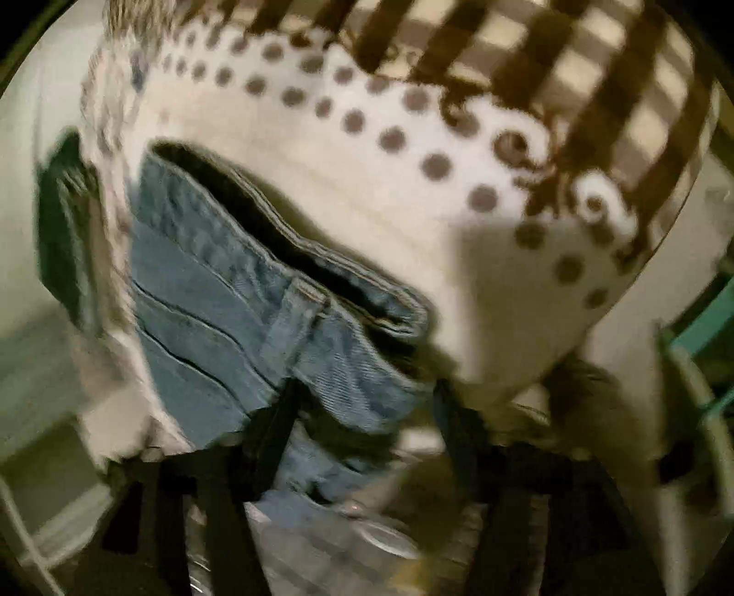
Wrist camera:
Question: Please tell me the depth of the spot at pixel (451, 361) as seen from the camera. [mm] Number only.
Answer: 126

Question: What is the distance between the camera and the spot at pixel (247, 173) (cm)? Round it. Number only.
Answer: 13

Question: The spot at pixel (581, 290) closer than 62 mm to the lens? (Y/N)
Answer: N

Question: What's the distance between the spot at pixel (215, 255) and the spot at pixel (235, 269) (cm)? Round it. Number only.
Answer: 2

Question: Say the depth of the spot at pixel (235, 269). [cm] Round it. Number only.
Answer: 14

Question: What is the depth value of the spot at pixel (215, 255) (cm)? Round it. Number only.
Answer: 14

